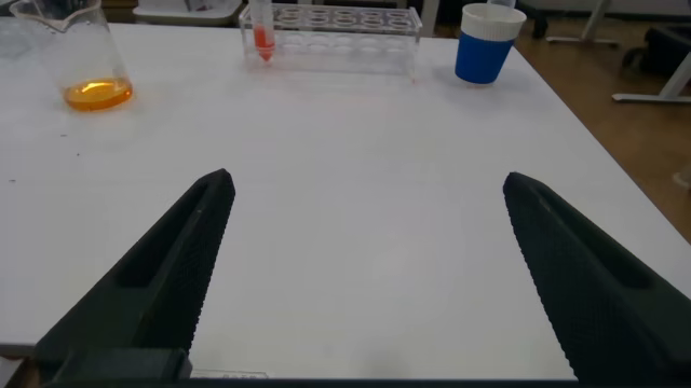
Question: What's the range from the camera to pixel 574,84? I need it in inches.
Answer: 85.6 inches.

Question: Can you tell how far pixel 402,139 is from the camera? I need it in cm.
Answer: 39.6 centimetres.

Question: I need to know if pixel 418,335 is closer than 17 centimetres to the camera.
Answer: No.

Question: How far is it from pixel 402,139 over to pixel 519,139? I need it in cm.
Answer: 13.9 centimetres.

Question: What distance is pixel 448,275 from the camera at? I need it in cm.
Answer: 26.8 centimetres.

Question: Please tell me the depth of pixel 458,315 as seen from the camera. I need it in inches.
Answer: 9.6 inches.

